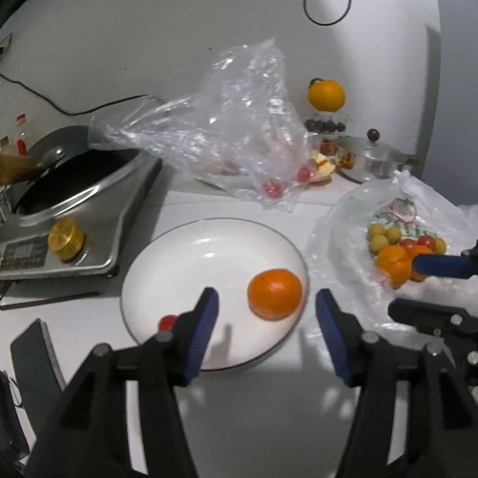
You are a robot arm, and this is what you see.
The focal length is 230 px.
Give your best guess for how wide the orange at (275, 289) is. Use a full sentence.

For the orange at (275, 289), the width is 4.7 centimeters.

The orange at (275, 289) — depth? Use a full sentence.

The range from the camera to the orange at (275, 289) is 17.1 centimeters.

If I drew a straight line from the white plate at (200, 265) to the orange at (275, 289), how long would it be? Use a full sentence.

Between the white plate at (200, 265) and the orange at (275, 289), the distance is 10.7 centimeters.

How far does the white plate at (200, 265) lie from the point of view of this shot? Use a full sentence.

In camera coordinates, the white plate at (200, 265) has a depth of 24.3 centimeters.

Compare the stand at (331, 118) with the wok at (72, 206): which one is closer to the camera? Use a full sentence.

Out of the stand at (331, 118) and the wok at (72, 206), closest to the camera is the wok.

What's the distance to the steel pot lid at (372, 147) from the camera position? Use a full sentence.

In this image, the depth of the steel pot lid at (372, 147) is roughly 40.3 centimeters.

